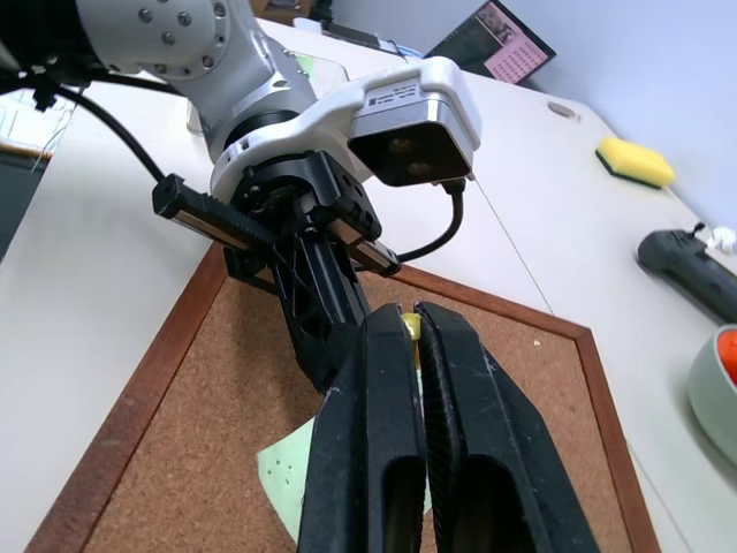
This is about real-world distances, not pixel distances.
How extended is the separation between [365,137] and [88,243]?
0.677 ft

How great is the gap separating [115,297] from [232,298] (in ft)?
0.209

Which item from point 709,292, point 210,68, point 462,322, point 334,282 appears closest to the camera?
point 462,322

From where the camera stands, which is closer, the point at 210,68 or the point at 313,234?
the point at 313,234

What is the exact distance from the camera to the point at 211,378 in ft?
0.764

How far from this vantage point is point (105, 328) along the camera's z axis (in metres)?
0.240

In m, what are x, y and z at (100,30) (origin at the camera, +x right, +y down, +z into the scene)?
(-0.111, -0.104, 0.189)

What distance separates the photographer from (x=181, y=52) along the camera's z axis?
0.202 m

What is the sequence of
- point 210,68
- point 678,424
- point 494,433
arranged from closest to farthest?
1. point 494,433
2. point 210,68
3. point 678,424

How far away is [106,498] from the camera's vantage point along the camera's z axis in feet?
0.591

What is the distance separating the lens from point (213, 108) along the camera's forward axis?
8.89 inches

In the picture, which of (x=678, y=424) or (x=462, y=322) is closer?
(x=462, y=322)

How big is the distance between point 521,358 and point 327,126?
0.228 m

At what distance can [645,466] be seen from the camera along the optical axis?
311mm

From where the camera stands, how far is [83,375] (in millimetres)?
219

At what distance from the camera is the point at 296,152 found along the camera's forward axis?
0.587ft

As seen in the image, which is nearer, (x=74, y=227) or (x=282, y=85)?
(x=282, y=85)

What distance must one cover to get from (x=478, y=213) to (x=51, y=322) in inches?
14.89

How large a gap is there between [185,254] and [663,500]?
0.353 metres

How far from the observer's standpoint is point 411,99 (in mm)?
155

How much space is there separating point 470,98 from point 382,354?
0.404ft

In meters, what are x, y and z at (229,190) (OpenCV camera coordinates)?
(-0.056, -0.036, 0.189)

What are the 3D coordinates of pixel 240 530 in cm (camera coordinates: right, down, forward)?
(-5.2, 10.7, 19.0)
